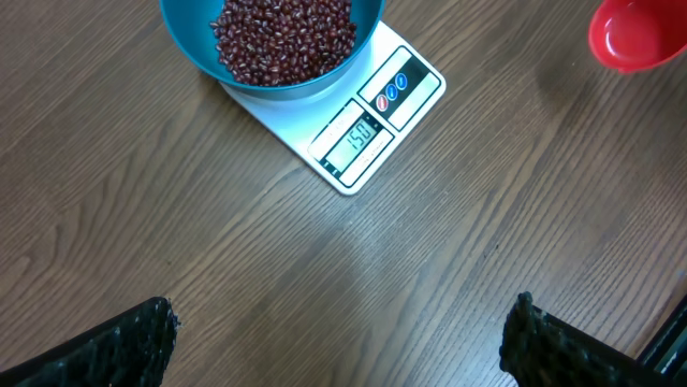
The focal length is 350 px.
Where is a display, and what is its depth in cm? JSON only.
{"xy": [361, 133], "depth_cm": 32.9}
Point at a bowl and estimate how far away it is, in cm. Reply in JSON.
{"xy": [194, 16], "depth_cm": 28.5}
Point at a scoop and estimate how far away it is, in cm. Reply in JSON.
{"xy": [638, 28], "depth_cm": 27.0}
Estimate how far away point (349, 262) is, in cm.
33.2
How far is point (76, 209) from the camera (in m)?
0.333
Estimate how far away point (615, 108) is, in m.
0.359
